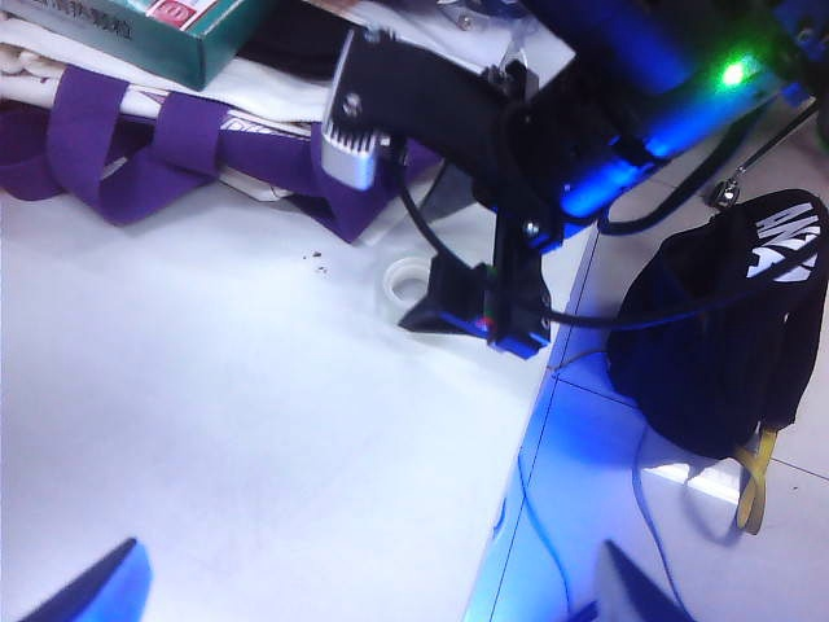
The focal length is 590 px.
**Question:** Give the along-axis distance from the fingertip plane to the purple cloth at column 58, row 152. No need to be exact. Spell it out.
**Answer:** twenty-six centimetres

**Question:** For alignment with the purple cloth at column 58, row 152, is a rightward move of the end effector required?
**Answer:** no

